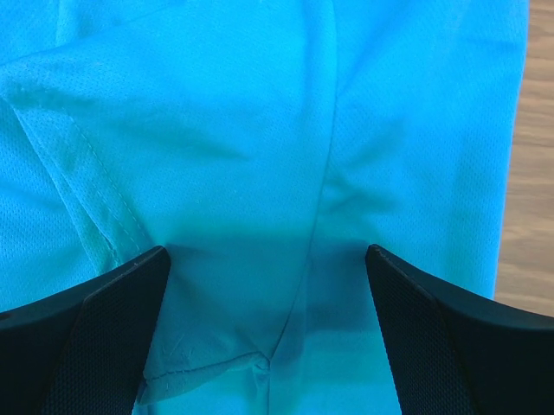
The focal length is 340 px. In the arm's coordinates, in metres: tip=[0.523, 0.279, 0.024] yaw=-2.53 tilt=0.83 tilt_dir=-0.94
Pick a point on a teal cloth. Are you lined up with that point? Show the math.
Teal cloth: at (264, 138)
Where the gripper would land if it went straight down: (265, 254)
Error right in the picture ~ 0.001 m
Error up in the picture ~ 0.048 m
Picture right, in the arm's axes = (cos(yaw), sin(yaw)) = (cos(-2.53), sin(-2.53)) = (-0.819, -0.574)
Picture up, in the arm's axes = (-sin(yaw), cos(yaw)) = (0.574, -0.819)
Move = error right * picture right + error up * picture up = 0.001 * (-0.819, -0.574) + 0.048 * (0.574, -0.819) = (0.027, -0.040) m
New position = tip + move = (0.523, 0.279) + (0.027, -0.040) = (0.550, 0.239) m
Distance to move = sqrt(0.027**2 + (-0.040)**2) = 0.048 m
Lined up (within 0.02 m)? 0.048 >= 0.02, so no
